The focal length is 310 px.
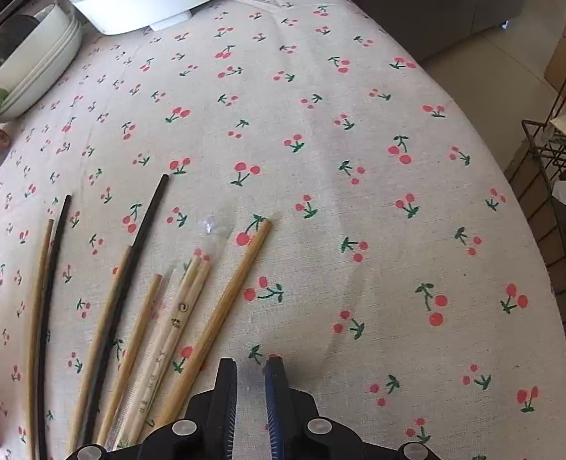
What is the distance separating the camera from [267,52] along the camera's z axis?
0.20m

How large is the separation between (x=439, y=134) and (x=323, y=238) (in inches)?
3.52

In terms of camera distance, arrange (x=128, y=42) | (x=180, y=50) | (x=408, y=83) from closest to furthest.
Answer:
(x=408, y=83) < (x=180, y=50) < (x=128, y=42)

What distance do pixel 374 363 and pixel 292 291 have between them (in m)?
0.05

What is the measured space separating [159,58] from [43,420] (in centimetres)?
29.0

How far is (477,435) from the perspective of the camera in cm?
9.0

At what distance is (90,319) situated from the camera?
14.6cm

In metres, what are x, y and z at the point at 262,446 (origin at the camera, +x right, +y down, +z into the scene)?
(-0.007, 0.089, 0.107)

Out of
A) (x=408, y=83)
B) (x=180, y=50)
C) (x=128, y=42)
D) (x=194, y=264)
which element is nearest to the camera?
(x=194, y=264)

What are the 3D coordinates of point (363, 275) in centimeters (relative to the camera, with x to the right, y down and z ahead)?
(3.4, 1.9, 12.9)

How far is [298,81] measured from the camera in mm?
181

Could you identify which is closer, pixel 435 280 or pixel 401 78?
pixel 435 280

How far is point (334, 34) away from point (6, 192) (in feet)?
1.05

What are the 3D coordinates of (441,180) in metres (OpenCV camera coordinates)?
(0.077, -0.027, 0.138)

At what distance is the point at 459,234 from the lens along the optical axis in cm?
12.6

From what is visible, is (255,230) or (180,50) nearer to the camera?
(255,230)

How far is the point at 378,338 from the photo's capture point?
11.7 cm

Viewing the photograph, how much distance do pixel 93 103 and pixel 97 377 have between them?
8.89 inches

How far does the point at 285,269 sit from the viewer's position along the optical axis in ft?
0.45

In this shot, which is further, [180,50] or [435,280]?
[180,50]

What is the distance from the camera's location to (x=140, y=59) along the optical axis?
0.765 feet

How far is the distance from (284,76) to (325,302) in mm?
142

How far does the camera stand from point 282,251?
0.459 ft
